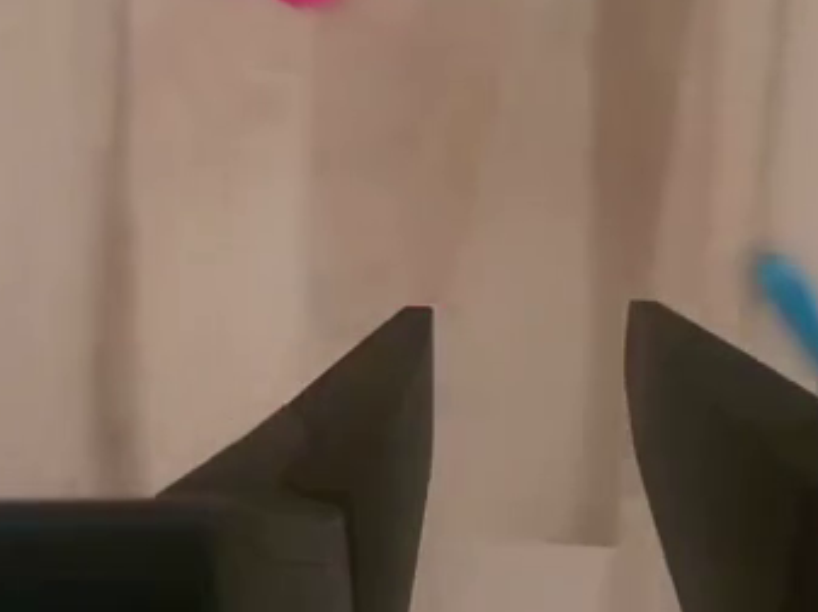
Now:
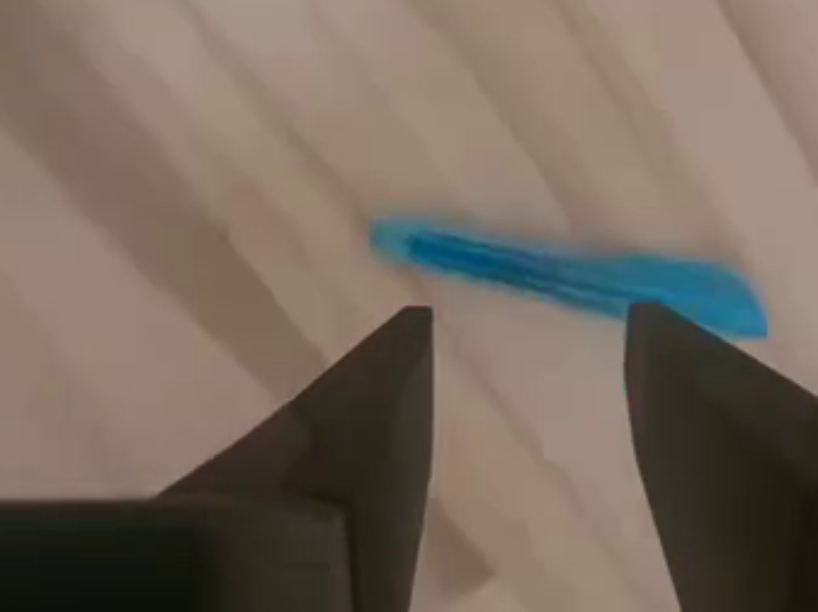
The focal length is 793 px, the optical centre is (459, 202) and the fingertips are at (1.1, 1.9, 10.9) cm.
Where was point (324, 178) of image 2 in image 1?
[759, 184]
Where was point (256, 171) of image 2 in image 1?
[724, 135]
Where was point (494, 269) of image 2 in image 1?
[810, 337]
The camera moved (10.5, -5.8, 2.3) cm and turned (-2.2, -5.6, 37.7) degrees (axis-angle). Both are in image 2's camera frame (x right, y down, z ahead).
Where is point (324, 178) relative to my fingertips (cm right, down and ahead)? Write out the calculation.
Match in image 1: (759, 184)
Lens distortion: small
With the camera's turn undone = (759, 184) rotated by (2.2, 5.6, -37.7) degrees = (760, -59)
Disparity in x = 760 − 324 = 436 px
Pixels from centre = 760 − 459 = 301 px
Depth = (focal length × move right − pixels from centre × move ahead) ÷ disparity = (793 × 10.5 − 301 × 2.3) ÷ 436 = (8326.5 − 692.3) ÷ 436 = 7634.2 ÷ 436 = 17.5 cm
Right of the camera = (x − centre x) × depth ÷ focal length = (324 − 459) × 17.5 ÷ 793 = -3.0 cm
Down from the camera = (y − centre y) × depth ÷ focal length = (178 − 202) × 17.5 ÷ 793 = -0.5 cm
Offset = (right, down, depth) − fingertips = (-3.0, -0.5, 17.5) − (1.1, 1.9, 10.9) = (-4.1, -2.4, 6.6) cm
Between the fingers? no
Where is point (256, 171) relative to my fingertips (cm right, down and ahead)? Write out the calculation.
Match in image 1: (724, 135)
Lens distortion: small
With the camera's turn undone = (724, 135) rotated by (2.2, 5.6, -37.7) degrees = (698, -76)
Disparity in x = 698 − 256 = 442 px
Pixels from centre = 698 − 459 = 239 px
Depth = (focal length × move right − pixels from centre × move ahead) ÷ disparity = (793 × 10.5 − 239 × 2.3) ÷ 442 = (8326.5 − 549.7) ÷ 442 = 7776.8 ÷ 442 = 17.6 cm
Right of the camera = (x − centre x) × depth ÷ focal length = (256 − 459) × 17.6 ÷ 793 = -4.5 cm
Down from the camera = (y − centre y) × depth ÷ focal length = (171 − 202) × 17.6 ÷ 793 = -0.7 cm
Offset = (right, down, depth) − fingertips = (-4.5, -0.7, 17.6) − (1.1, 1.9, 10.9) = (-5.6, -2.6, 6.7) cm
Between the fingers? no
